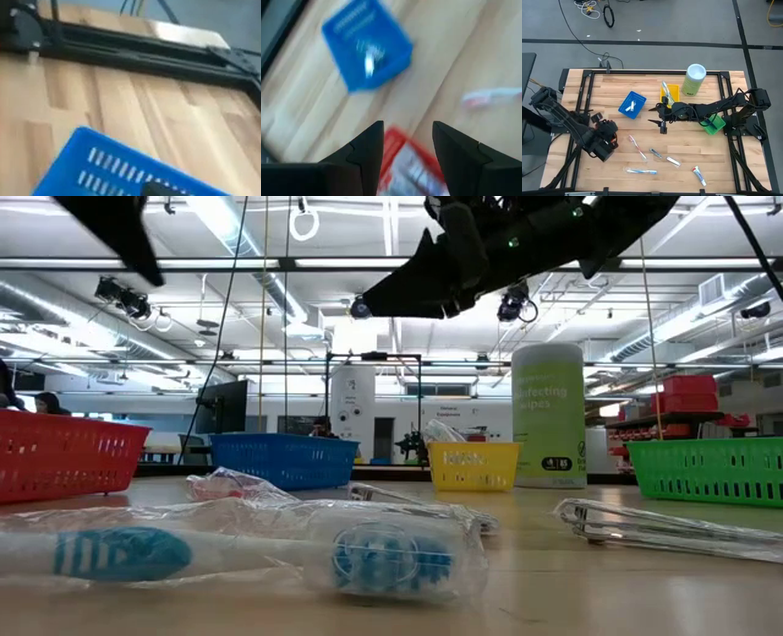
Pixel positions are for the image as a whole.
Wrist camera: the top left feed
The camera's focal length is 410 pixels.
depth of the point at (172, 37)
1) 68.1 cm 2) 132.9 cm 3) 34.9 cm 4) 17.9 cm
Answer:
1
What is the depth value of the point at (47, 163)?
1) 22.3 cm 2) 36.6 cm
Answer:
2
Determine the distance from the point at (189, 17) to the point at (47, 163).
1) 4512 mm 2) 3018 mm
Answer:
2
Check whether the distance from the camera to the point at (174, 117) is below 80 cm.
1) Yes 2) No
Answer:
1
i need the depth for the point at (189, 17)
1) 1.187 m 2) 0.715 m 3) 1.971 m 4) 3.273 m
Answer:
4
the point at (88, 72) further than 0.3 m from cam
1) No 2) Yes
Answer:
2
